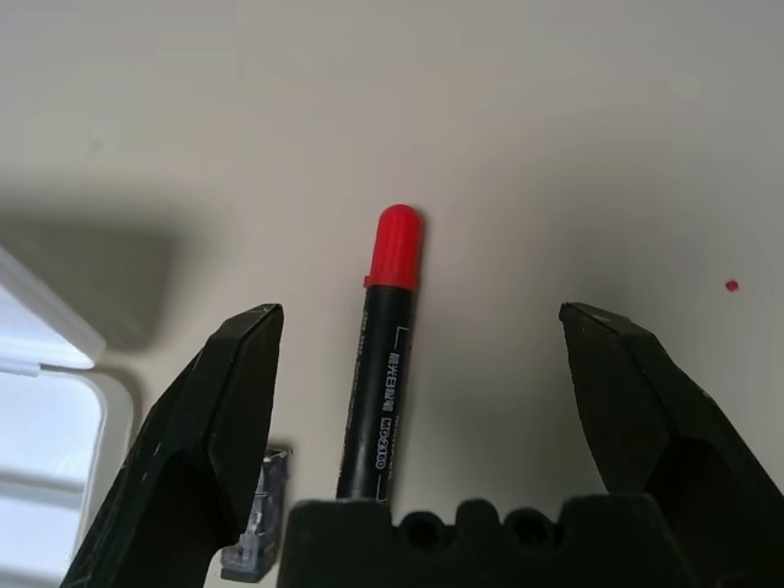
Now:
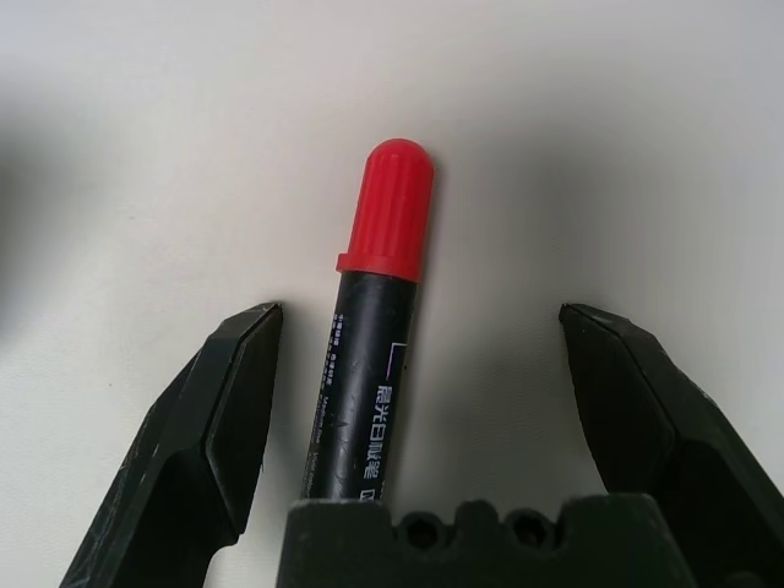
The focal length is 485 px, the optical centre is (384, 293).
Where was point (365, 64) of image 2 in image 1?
[377, 159]
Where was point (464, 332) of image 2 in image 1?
[449, 322]
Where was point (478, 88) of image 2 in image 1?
[449, 167]
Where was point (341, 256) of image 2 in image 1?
[366, 278]
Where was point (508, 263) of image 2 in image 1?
[475, 276]
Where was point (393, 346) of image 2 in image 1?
[399, 328]
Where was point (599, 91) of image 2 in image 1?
[528, 161]
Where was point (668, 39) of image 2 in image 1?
[572, 125]
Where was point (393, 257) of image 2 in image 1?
[396, 274]
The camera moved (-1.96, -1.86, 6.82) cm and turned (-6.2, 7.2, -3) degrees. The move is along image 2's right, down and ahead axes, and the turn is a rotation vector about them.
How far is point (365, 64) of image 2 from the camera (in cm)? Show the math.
Match in image 1: (377, 159)
Lens distortion: small
Corrected for the turn = (377, 159) rotated by (6.2, -7.2, 3) degrees = (323, 97)
Parallax in x = 323 - 365 = -42 px
Pixels from centre = 323 - 384 = -61 px
Depth = (focal length * move right - pixels from centre * move ahead) / parallax = (485 * (-1.96) - (-61) * 6.82) / (-42) = (-950.6 - (-416.02)) / (-42) = -534.58 / (-42) = 12.7 cm
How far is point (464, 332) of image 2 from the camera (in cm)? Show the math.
Match in image 1: (449, 322)
Lens distortion: small
Corrected for the turn = (449, 322) rotated by (6.2, -7.2, 3) degrees = (387, 271)
Parallax in x = 387 - 464 = -77 px
Pixels from centre = 387 - 384 = 3 px
Depth = (focal length * move right - pixels from centre * move ahead) / parallax = (485 * (-1.96) - 3 * 6.82) / (-77) = (-950.6 - 20.46) / (-77) = -971.06 / (-77) = 12.6 cm
